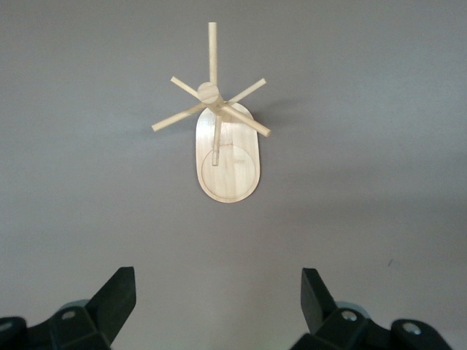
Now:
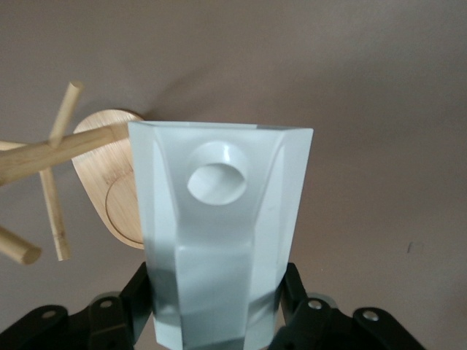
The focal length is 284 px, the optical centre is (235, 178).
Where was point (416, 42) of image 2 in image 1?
[427, 129]
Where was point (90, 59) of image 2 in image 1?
[236, 70]
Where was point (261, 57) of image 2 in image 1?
[336, 105]
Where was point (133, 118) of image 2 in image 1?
[247, 112]
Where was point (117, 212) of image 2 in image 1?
[209, 168]
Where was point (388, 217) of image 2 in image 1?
[381, 235]
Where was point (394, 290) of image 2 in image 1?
[371, 293]
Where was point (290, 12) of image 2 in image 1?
[360, 87]
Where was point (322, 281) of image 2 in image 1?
[323, 268]
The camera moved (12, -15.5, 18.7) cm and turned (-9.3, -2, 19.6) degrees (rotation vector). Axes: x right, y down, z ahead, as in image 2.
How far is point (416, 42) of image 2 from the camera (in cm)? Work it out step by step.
In image 1: (427, 129)
Lens distortion: small
With the camera's turn undone = (427, 129) rotated by (9.3, 2, -19.6) degrees = (416, 8)
Shift in y = 8 - 42 = -34 px
Pixels from centre = 8 - 178 = -170 px
Depth = (focal length · move down - pixels from centre · move ahead) / shift = (284 · (-15.5) - (-170) · 18.7) / (-34) = (-4402 - (-3179)) / (-34) = -1223 / (-34) = 36.0 cm
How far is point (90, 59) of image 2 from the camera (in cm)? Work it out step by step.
In image 1: (236, 70)
Lens distortion: small
With the camera's turn undone = (236, 70) rotated by (9.3, 2, -19.6) degrees = (199, 19)
Shift in x = 199 - 90 = 109 px
Pixels from centre = 199 - 235 = -36 px
Depth = (focal length · move right - pixels from centre · move ahead) / shift = (284 · 12 - (-36) · 18.7) / 109 = (3408 - (-673.2)) / 109 = 4081.2 / 109 = 37.4 cm
